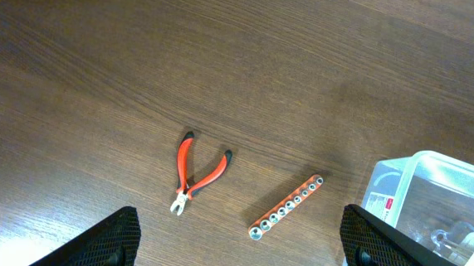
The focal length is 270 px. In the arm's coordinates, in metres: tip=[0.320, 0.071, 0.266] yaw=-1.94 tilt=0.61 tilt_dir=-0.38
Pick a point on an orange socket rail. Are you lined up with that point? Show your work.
Orange socket rail: pixel (285, 207)
Where the gripper would land if lowered straight down: (239, 180)
Gap right in the picture ≈ 0.061 m
Gap up in the picture ≈ -0.035 m
Picture right, in the arm's axes = (cos(yaw), sin(yaw)) = (cos(-1.94), sin(-1.94)) = (-0.361, -0.933)
Picture up, in the arm's axes = (-sin(yaw), cos(yaw)) = (0.933, -0.361)
Move = gap right × picture right + gap up × picture up = 0.061 × (-0.361, -0.933) + (-0.035) × (0.933, -0.361) = (-0.055, -0.044) m
Target = tip + move = (0.320, 0.071) + (-0.055, -0.044) = (0.265, 0.027) m
Length of the move = √((-0.055)² + (-0.044)²) = 0.070 m
Lined up (within 0.02 m)? 0.070 ≥ 0.02, so no
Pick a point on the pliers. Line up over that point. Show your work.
Pliers: pixel (185, 191)
Where the gripper would land if lowered straight down: (239, 180)
Gap right in the picture ≈ -0.072 m
Gap up in the picture ≈ -0.016 m
Picture right, in the arm's axes = (cos(yaw), sin(yaw)) = (cos(-1.94), sin(-1.94)) = (-0.361, -0.933)
Picture up, in the arm's axes = (-sin(yaw), cos(yaw)) = (0.933, -0.361)
Move = gap right × picture right + gap up × picture up = -0.072 × (-0.361, -0.933) + (-0.016) × (0.933, -0.361) = (0.011, 0.073) m
Target = tip + move = (0.320, 0.071) + (0.011, 0.073) = (0.331, 0.144) m
Length of the move = √(0.011² + 0.073²) = 0.074 m
Lined up before moving (within 0.02 m)? 0.074 ≥ 0.02, so no
